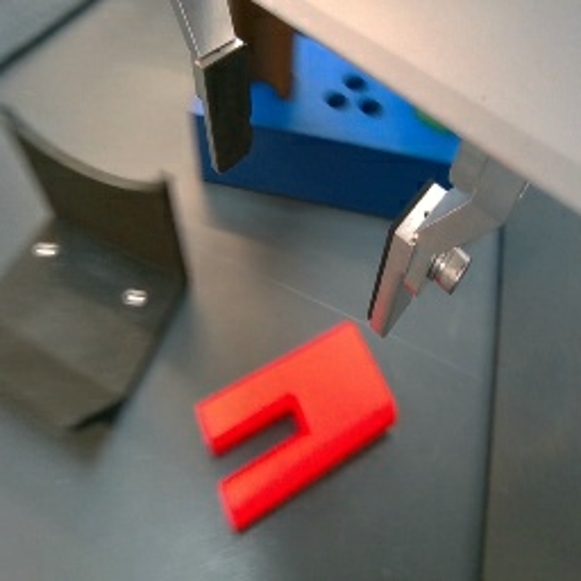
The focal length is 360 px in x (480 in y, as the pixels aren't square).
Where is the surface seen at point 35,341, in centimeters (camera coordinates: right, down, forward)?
(-15.6, 2.4, 22.0)

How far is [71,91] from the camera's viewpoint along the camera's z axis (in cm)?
35.1

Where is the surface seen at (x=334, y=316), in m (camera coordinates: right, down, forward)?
(0.035, 0.014, 0.247)

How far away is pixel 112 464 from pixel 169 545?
4.8cm

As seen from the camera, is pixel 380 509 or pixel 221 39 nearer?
pixel 221 39

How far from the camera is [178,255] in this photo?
0.231 meters

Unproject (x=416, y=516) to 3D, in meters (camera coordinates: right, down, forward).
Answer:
(0.072, 0.093, 0.192)

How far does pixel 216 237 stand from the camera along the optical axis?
0.901ft

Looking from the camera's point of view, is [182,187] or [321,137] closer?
[321,137]

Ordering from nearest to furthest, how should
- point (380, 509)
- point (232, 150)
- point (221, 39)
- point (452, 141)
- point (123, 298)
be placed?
point (221, 39) < point (232, 150) < point (380, 509) < point (123, 298) < point (452, 141)

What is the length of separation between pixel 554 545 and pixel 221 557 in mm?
157

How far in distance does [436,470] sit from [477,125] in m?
0.179

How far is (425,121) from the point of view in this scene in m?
0.269

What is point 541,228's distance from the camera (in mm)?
257

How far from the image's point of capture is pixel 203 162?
28.9 cm

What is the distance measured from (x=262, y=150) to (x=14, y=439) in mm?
211

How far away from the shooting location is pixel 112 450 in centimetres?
20.0

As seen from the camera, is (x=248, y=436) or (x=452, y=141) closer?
(x=248, y=436)

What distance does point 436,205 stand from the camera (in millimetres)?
109

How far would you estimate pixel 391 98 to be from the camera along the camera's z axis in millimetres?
281

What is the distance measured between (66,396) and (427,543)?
200 millimetres

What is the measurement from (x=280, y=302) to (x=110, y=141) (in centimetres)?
20.2

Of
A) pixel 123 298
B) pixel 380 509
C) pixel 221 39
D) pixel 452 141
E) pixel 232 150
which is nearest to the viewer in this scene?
pixel 221 39
